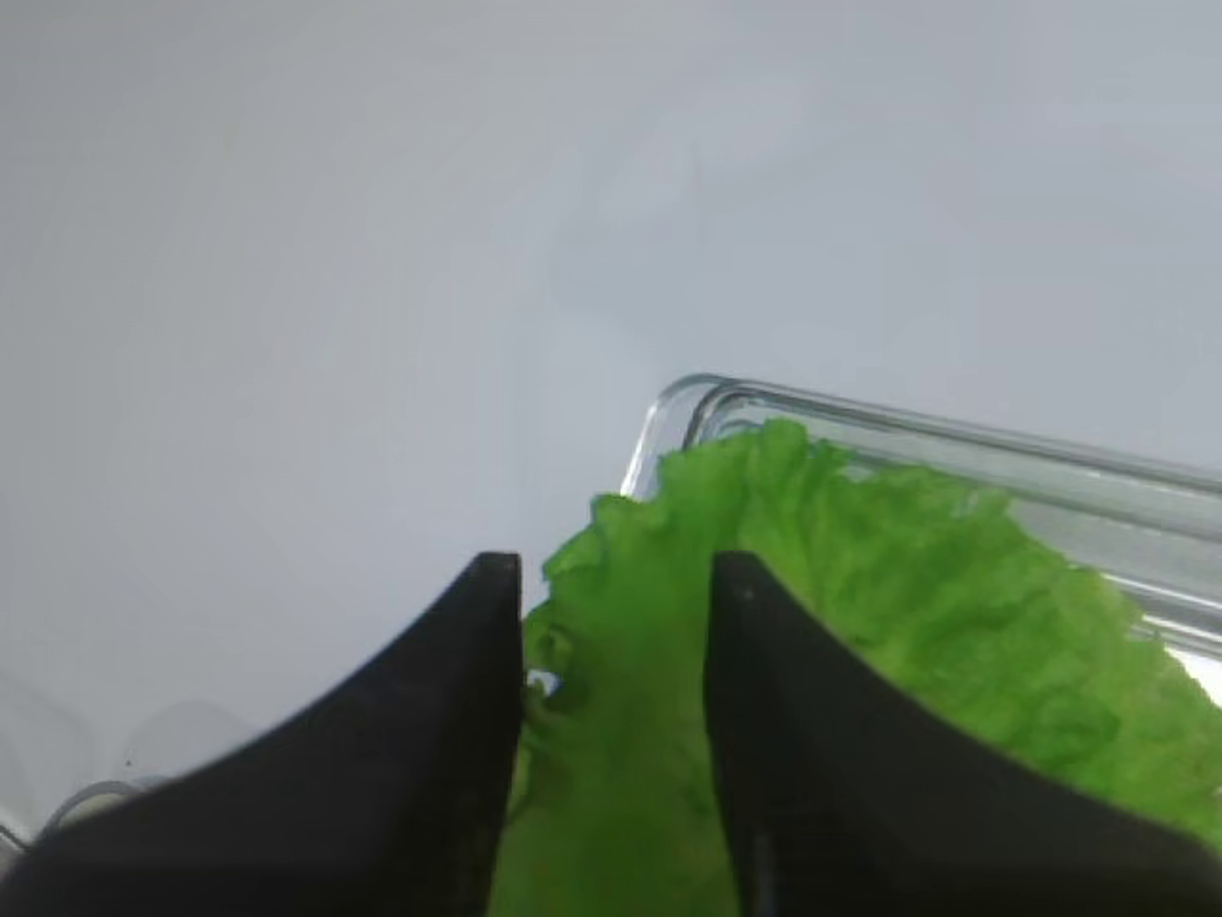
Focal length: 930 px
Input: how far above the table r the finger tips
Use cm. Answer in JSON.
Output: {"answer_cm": 10.8}
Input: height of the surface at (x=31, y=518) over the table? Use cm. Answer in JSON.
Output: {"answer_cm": 0.0}
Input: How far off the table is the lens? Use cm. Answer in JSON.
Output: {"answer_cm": 21.9}
